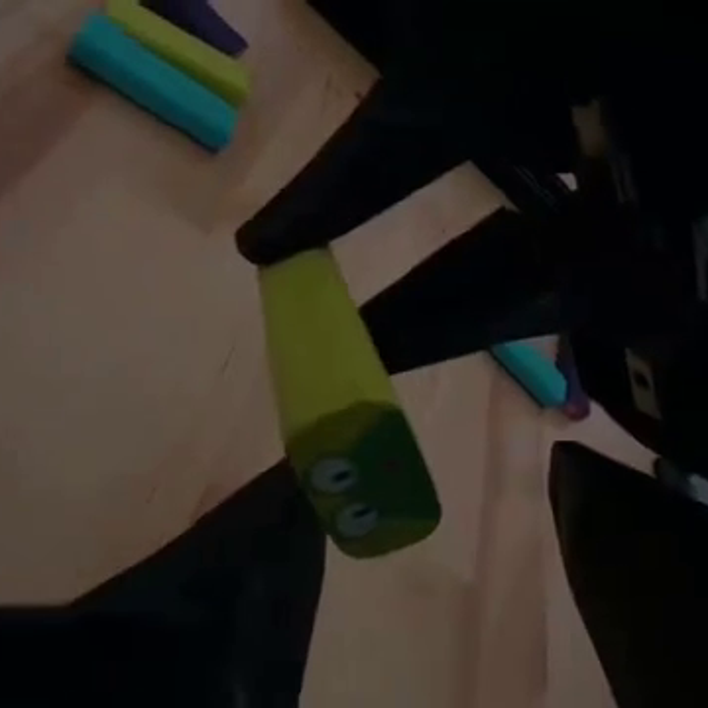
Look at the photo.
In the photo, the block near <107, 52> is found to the left of the gripper.
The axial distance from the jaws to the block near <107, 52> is 8.1 in.
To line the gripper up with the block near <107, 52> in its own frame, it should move 5.2 in to the left and 3.4 in up.
